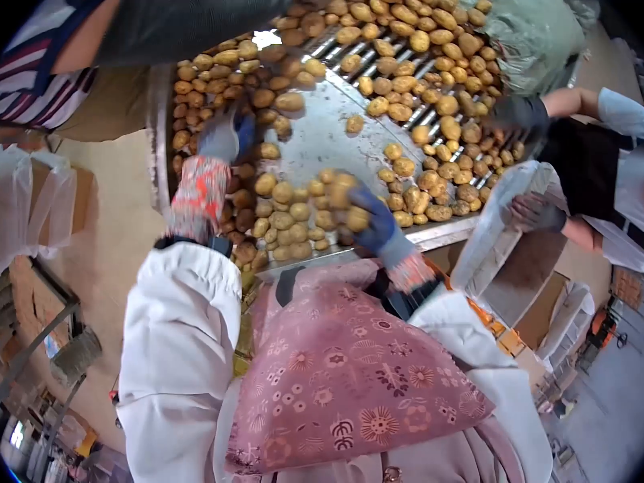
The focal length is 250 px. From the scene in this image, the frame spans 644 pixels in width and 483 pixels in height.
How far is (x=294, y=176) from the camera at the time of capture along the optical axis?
514 mm

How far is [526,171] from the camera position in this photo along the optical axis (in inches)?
18.74

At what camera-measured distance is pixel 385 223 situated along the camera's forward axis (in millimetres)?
383

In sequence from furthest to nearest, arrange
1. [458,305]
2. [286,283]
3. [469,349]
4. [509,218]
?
[509,218], [286,283], [458,305], [469,349]

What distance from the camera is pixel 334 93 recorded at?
45.1cm

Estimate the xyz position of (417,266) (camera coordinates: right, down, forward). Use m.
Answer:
(0.157, 0.040, 0.384)

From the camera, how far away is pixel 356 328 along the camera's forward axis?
0.244 m

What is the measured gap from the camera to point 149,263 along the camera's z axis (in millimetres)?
241

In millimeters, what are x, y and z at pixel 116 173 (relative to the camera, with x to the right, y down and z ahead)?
(-1191, -416, 1025)

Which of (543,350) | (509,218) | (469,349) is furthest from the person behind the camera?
(543,350)

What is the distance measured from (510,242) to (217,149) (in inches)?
25.73

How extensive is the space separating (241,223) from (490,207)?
59.1cm

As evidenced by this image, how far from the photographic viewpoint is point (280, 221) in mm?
505

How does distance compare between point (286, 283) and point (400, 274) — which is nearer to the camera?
point (400, 274)

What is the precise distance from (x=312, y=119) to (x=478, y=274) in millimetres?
525

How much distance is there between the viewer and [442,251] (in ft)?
2.189

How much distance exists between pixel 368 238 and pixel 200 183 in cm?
27.0

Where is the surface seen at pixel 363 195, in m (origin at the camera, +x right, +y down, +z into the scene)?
(0.064, -0.071, 0.372)

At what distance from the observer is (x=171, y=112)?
0.389m

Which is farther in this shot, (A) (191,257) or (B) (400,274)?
(B) (400,274)

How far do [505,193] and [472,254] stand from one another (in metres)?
0.190

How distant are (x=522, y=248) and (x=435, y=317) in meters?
0.623

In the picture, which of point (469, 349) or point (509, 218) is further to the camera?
point (509, 218)
